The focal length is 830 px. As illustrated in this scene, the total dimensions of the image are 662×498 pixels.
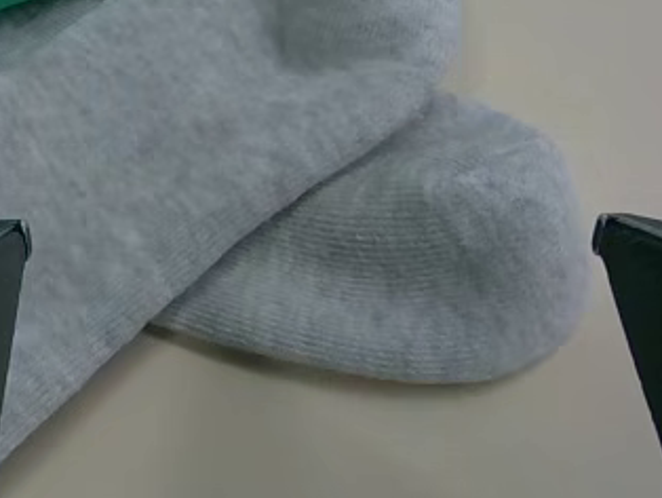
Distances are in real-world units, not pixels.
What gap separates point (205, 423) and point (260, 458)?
0.012 metres

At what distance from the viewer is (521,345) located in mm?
141

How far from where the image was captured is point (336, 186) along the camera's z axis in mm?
154

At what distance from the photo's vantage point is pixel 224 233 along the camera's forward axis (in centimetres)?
15.1

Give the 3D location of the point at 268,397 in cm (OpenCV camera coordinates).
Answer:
(-1.1, 2.5, 14.3)

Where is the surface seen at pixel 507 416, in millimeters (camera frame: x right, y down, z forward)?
(27, 26, 138)

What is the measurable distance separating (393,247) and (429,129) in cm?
3.1

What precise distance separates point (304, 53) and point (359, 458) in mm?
83

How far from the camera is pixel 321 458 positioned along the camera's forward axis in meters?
0.136

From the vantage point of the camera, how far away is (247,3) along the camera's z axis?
7.26 inches

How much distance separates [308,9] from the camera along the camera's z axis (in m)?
0.176

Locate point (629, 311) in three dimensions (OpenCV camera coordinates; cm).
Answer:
(3.4, 0.7, 10.0)

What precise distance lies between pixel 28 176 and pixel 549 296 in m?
0.101

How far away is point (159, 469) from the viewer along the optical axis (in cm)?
13.8

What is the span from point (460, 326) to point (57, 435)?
7.1cm

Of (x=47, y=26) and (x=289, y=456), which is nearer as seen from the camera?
(x=289, y=456)

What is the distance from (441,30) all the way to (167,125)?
59 millimetres

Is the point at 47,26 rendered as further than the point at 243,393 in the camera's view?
Yes

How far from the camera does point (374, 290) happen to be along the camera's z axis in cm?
14.7

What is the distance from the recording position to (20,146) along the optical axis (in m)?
0.165
